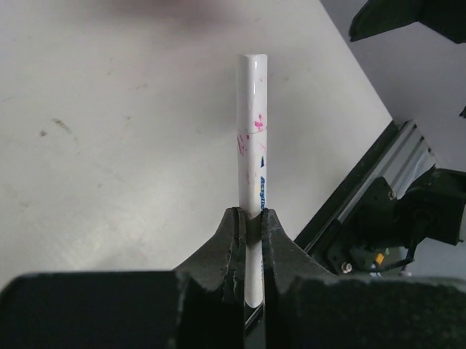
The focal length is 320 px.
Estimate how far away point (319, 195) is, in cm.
42.1
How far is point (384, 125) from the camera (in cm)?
57.2
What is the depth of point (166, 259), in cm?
28.3
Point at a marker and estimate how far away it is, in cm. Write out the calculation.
Position in the image: (251, 74)
Edges: (251, 54), (251, 307)
Span in pixels = 307 − 54 = 253 px
Actual span ≈ 9.4 cm
Distance from the camera = focal length × actual span / span in pixels = 320 × 9.4 / 253 = 11.9 cm
